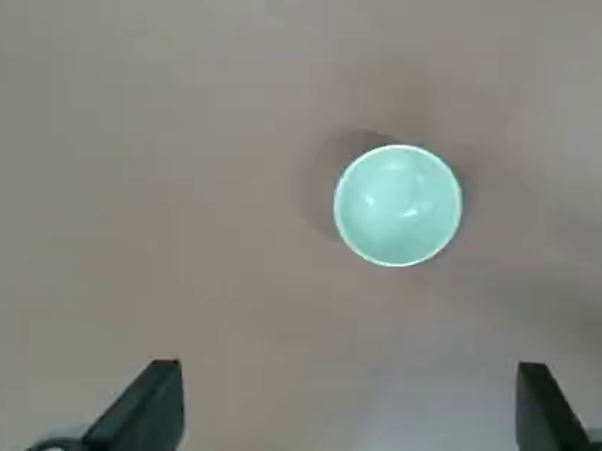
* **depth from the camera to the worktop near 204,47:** 55.5 centimeters
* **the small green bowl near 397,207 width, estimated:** 12.7 centimeters
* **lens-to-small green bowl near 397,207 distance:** 58.7 centimeters
